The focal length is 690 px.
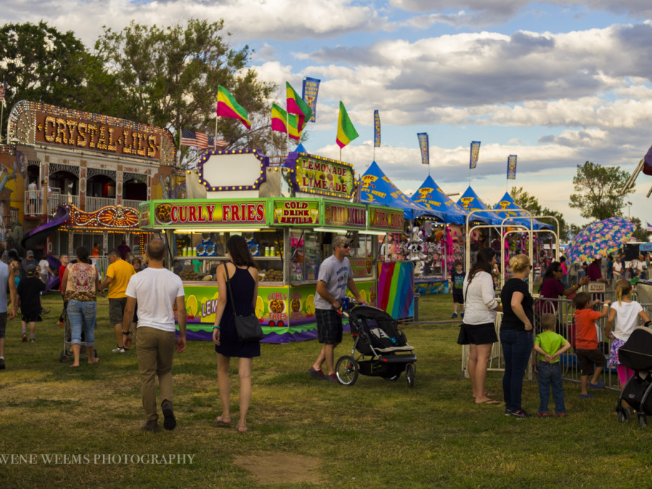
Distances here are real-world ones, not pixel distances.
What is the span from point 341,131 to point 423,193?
13971 millimetres

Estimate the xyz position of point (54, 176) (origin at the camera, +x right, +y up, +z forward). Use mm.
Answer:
(-13320, 3330, 33898)

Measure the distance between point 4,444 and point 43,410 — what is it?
1486mm

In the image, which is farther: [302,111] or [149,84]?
[149,84]

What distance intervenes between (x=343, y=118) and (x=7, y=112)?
3009cm

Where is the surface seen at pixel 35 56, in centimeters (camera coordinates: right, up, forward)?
(-1686, 1092, 4015)

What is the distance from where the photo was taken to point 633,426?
682 centimetres

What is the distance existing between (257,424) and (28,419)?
2.34 metres

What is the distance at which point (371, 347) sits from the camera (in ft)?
29.6

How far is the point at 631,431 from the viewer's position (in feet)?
21.7

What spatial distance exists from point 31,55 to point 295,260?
3275 centimetres

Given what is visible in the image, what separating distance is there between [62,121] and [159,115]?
36.4 feet

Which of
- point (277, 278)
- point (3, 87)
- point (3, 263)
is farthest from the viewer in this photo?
point (3, 87)

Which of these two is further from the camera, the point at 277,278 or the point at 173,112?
the point at 173,112

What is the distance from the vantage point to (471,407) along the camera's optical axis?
25.8 ft

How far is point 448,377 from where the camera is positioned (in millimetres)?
9779

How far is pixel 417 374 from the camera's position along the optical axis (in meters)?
10.1

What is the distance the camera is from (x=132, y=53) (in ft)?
133

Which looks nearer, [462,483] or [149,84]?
[462,483]

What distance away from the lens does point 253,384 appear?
366 inches

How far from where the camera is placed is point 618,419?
23.1 feet

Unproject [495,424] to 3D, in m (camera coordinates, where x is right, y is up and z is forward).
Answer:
(1.71, -1.82, 7.02)

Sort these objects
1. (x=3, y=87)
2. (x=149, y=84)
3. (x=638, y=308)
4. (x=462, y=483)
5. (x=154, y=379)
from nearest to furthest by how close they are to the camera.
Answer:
(x=462, y=483)
(x=154, y=379)
(x=638, y=308)
(x=3, y=87)
(x=149, y=84)
